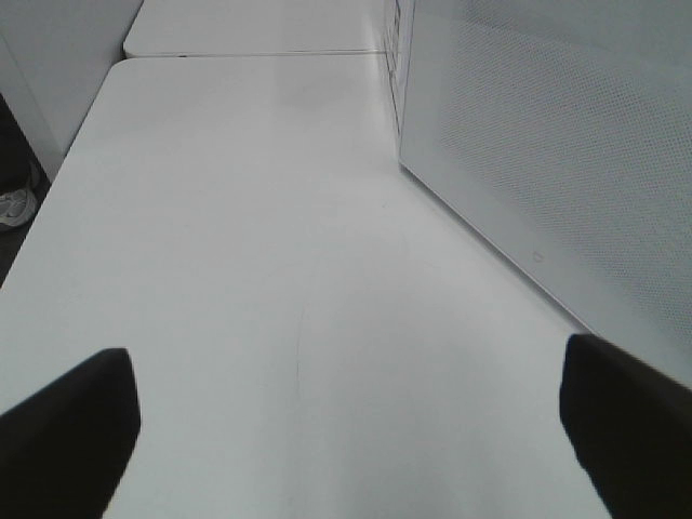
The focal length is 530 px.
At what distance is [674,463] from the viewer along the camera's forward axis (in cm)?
8.4

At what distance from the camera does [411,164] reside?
0.529 meters

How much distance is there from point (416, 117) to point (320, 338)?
21.9cm

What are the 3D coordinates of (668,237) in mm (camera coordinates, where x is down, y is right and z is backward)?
(1, 190, -316)

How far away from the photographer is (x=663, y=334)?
0.349m

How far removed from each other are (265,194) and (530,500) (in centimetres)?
33.9

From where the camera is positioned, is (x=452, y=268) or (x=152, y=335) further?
(x=452, y=268)

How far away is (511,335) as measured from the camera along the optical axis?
0.410 m

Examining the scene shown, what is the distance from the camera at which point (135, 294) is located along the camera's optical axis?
44.0cm

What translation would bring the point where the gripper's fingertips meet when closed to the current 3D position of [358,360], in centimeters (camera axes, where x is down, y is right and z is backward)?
(6.1, 1.1, -27.5)

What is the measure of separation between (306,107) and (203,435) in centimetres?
39.0

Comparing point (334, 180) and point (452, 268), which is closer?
point (452, 268)

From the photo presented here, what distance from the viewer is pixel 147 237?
1.586ft

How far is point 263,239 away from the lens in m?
0.481

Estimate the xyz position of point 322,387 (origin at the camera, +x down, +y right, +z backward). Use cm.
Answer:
(10.8, -1.5, -38.1)

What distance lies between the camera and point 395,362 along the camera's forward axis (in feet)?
1.293

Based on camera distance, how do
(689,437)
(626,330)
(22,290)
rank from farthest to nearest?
1. (22,290)
2. (626,330)
3. (689,437)

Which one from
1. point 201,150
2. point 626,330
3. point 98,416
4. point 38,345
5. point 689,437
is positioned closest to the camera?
point 689,437

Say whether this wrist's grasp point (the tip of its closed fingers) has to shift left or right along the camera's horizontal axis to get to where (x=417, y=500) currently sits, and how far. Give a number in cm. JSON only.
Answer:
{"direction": "right", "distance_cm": 4.5}

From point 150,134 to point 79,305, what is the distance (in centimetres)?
23.0

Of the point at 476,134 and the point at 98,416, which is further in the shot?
the point at 476,134

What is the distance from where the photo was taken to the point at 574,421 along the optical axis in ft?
0.379

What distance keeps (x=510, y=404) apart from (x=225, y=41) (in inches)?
23.29

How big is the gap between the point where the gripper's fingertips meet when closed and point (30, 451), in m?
0.061

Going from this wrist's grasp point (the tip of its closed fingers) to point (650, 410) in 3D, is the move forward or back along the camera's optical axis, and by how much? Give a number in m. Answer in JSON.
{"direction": "back", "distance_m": 0.031}

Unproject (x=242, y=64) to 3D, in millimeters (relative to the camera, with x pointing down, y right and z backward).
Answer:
(-221, -131, -690)
